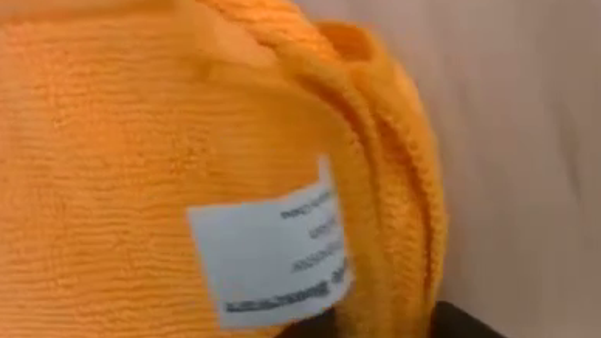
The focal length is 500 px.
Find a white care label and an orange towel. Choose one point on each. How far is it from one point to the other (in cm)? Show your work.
White care label: at (270, 242), depth ≈ 9.7 cm
Orange towel: at (93, 92), depth ≈ 9.6 cm
Offset across the image ≈ 4.4 cm
Depth offset = 9.7 - 9.6 = 0.1 cm
Straight-line distance = √(offset across the image² + depth offset²) = √(4.4² + 0.1²) = 4.4 cm
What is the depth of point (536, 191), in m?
0.092
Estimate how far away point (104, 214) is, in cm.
10.1
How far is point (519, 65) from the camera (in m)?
0.088
